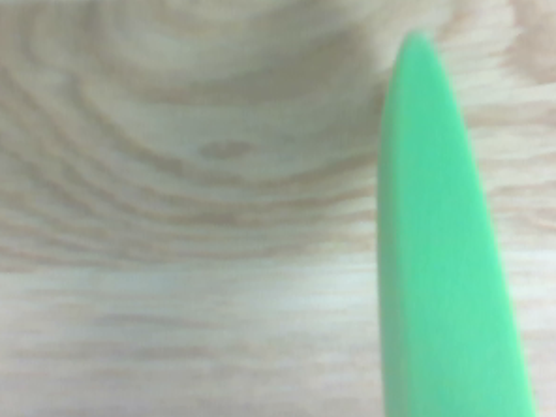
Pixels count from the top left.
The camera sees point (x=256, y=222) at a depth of 22.5cm.
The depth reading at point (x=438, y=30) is 22.4cm.
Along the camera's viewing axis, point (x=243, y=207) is 22.5cm out.
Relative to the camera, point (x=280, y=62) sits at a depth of 22.4cm.
